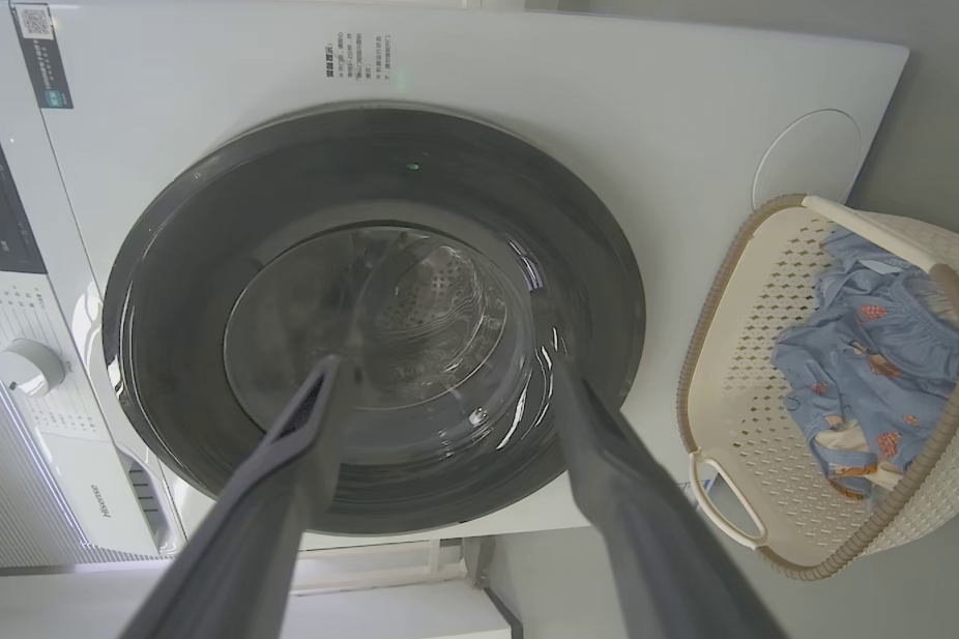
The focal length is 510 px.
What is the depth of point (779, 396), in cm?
53.1
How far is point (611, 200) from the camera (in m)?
0.431
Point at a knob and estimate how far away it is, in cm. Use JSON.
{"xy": [30, 366], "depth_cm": 43.4}
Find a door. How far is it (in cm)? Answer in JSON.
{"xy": [191, 257], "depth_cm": 37.8}
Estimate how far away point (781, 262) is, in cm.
46.0
